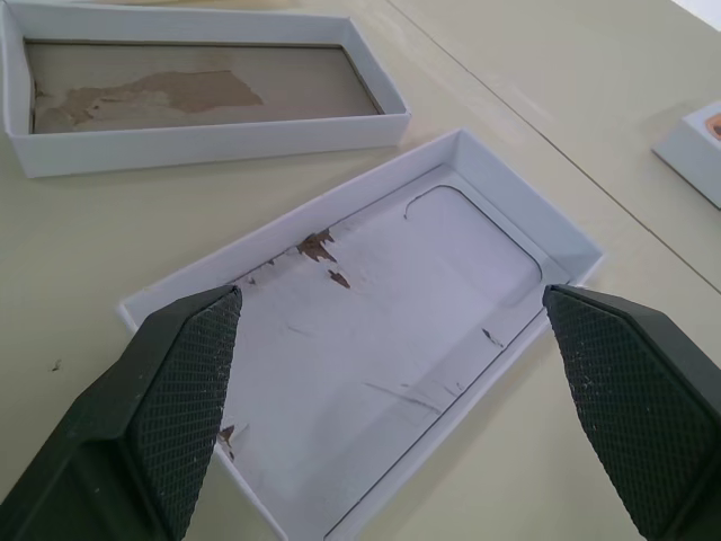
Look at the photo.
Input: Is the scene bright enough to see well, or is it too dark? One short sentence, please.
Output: The scene is bright enough to see the objects on the table clearly.
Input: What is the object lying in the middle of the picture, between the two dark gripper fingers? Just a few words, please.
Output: An open, shallow white box or lid
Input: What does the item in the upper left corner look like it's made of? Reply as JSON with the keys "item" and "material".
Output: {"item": "shallow open box or lid", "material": "cardboard or paperboard"}
Input: Can you tell me whether the white box at [203, 102] or the lid at [383, 337] is closer to the camera?
Output: The lid.
Input: What is the direct line distance between the lid at [383, 337] and the white box at [203, 102]?
Output: 15.6 centimeters.
